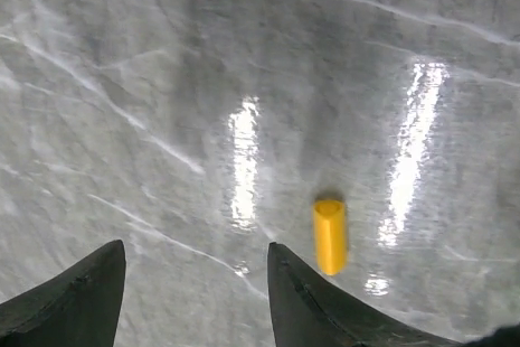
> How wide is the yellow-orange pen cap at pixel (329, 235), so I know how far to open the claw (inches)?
0.5 in
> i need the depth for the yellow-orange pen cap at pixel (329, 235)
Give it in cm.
17.0 cm
